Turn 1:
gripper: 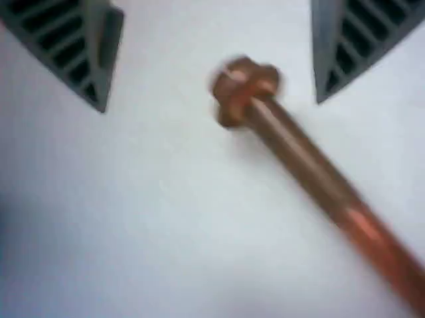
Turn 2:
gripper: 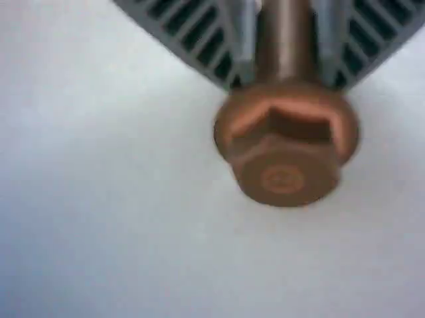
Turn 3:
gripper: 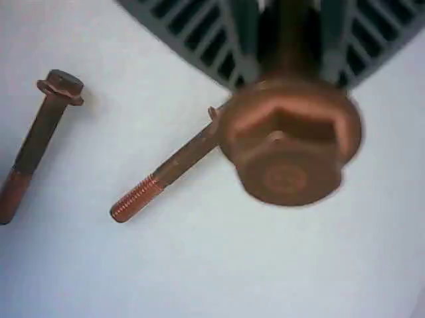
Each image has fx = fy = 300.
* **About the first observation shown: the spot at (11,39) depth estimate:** 0.150m
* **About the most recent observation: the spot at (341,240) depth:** 0.285m
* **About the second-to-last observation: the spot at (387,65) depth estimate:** 0.093m
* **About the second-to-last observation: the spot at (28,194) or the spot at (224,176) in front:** the spot at (224,176)
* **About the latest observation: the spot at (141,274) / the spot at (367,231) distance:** 0.217m
